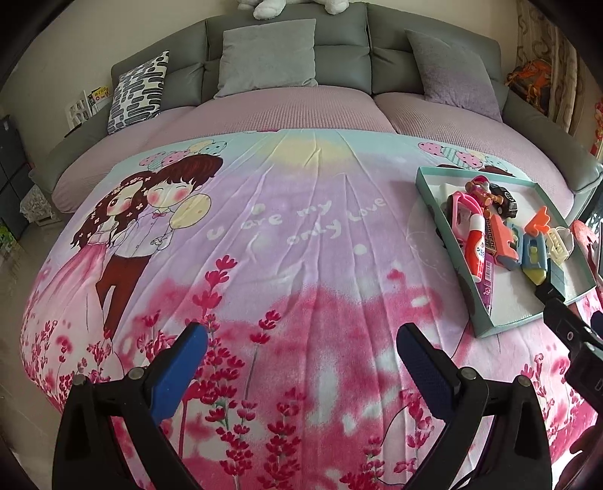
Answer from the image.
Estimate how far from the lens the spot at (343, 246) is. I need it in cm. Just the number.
23.3
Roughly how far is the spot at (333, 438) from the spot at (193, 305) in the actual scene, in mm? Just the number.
165
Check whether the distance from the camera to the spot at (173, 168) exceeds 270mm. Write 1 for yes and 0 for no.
1
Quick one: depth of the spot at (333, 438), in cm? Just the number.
12.4
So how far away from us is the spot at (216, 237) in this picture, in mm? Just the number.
252
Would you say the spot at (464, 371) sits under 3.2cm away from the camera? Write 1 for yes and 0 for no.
0
